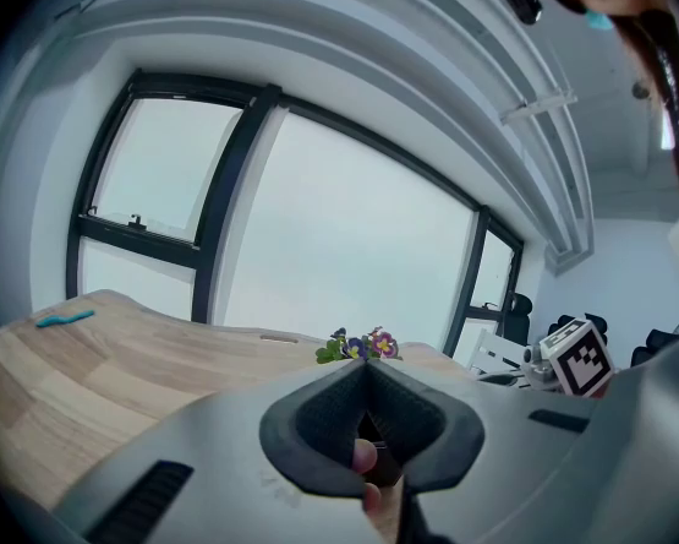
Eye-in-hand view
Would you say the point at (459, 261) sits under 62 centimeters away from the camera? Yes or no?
No.
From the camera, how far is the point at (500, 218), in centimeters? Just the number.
125.5
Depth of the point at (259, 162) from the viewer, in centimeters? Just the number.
79.7
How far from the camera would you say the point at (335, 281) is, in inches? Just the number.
39.3
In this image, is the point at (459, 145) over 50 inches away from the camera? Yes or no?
No.
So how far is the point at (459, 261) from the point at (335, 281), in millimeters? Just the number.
998
